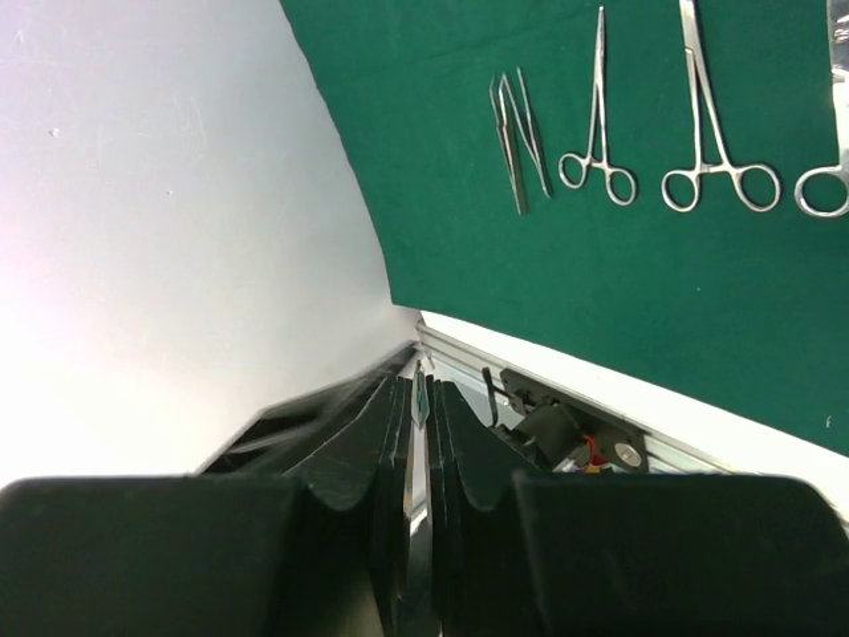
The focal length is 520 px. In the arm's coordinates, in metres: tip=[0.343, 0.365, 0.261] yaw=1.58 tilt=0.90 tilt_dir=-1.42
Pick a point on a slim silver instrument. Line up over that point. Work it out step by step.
Slim silver instrument: at (697, 69)
Going straight down, the gripper lands at: (837, 75)
Offset right in the image ≈ -0.061 m
Offset up in the image ≈ -0.025 m
Image right, in the arm's axes = (cos(yaw), sin(yaw)) = (cos(1.58), sin(1.58)) = (-0.009, 1.000)
Image up, in the arm's axes = (-sin(yaw), cos(yaw)) = (-1.000, -0.009)
Move = offset right * image right + offset up * image up = -0.061 * (-0.009, 1.000) + (-0.025) * (-1.000, -0.009) = (0.026, -0.061) m
Goal = tip + move = (0.343, 0.365) + (0.026, -0.061) = (0.369, 0.304) m
Length of the move = sqrt(0.026^2 + (-0.061)^2) = 0.066 m
Lined up before the move (within 0.02 m)? 0.066 >= 0.02, so no
